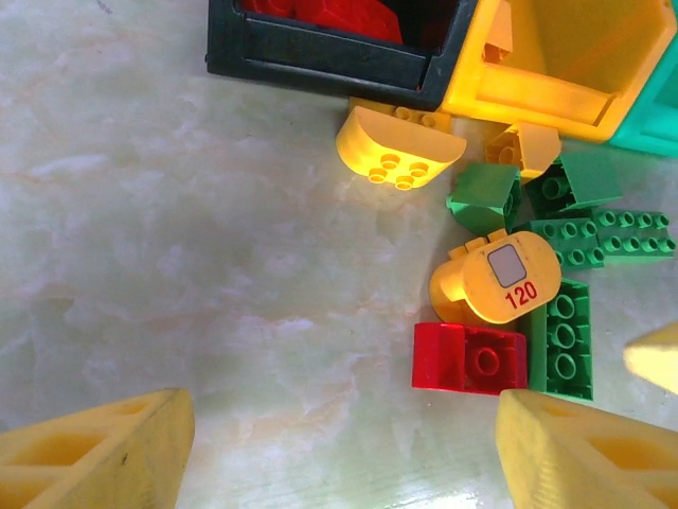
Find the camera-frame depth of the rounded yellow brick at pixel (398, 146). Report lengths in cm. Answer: 20.6
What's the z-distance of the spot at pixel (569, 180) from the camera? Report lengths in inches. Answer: 9.4
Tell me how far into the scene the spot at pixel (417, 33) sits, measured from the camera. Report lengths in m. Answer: 0.229
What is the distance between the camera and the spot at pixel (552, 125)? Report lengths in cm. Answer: 24.4
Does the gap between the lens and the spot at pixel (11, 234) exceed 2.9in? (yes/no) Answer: Yes.
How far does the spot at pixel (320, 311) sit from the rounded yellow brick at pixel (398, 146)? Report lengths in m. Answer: 0.090
